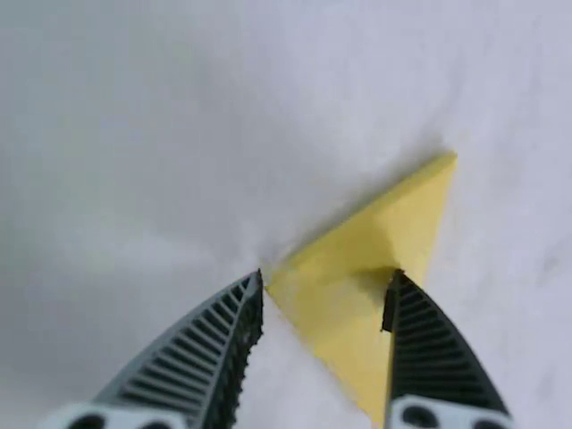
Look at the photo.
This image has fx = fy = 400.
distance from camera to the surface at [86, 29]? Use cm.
Around 11 cm.
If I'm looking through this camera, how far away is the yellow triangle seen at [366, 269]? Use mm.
The yellow triangle seen at [366, 269] sits about 125 mm away.
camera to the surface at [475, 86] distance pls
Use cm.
Looks like 11 cm.
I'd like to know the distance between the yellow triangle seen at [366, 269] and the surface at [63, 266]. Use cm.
~10 cm
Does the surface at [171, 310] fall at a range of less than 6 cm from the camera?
No
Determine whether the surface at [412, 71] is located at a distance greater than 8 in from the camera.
No
